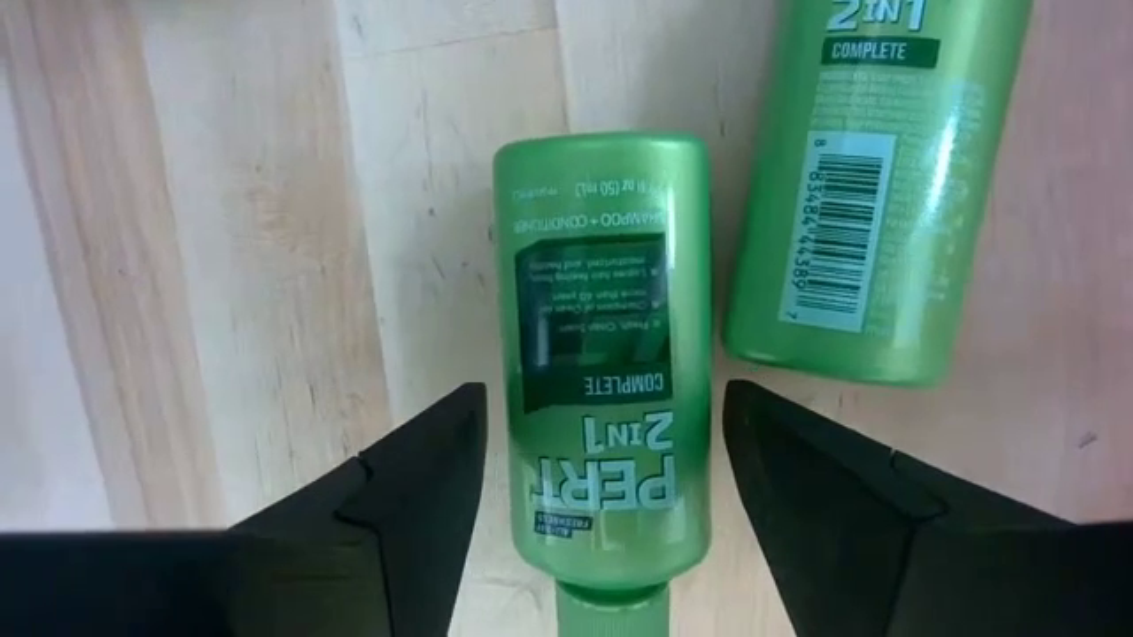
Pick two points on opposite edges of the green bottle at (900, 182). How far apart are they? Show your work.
Physical size ≈ 3.6 cm
Edge pixels: (759, 154), (985, 199)
Apparent size = √((985 - 759)² + (199 - 154)²) = 230 px
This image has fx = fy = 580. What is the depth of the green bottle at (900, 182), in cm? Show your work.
Distance = focal length · physical size / apparent size = 580 · 3.6 / 230 = 9.1 cm
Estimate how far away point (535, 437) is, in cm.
9.4
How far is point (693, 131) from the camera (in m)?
0.12
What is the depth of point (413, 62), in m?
0.12
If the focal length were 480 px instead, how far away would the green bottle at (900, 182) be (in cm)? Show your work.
Distance = focal length · physical size / apparent size = 480 · 3.6 / 230 = 7.5 cm
